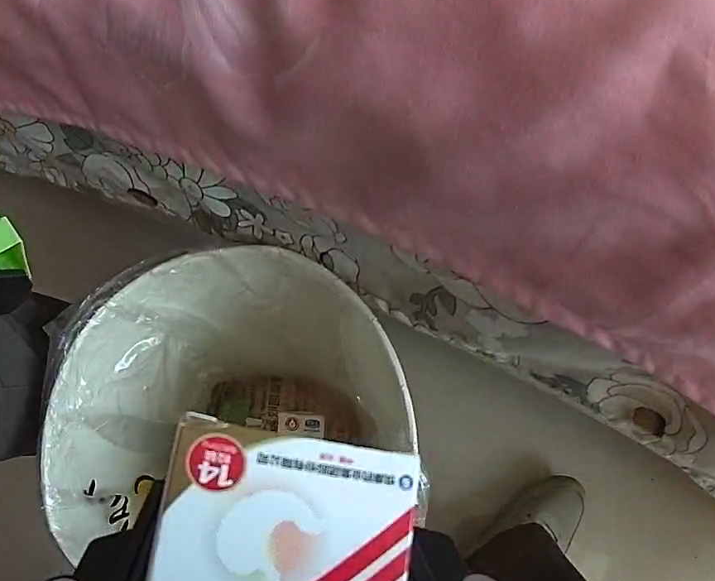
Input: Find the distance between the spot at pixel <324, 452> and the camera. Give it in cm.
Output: 8
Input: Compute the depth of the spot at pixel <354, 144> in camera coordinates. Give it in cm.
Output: 18
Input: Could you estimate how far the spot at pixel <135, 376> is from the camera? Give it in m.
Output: 0.37
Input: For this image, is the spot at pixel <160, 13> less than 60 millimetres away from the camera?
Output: no
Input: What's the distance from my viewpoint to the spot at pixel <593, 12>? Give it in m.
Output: 0.11
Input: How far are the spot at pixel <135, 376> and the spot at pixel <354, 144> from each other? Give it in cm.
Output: 28
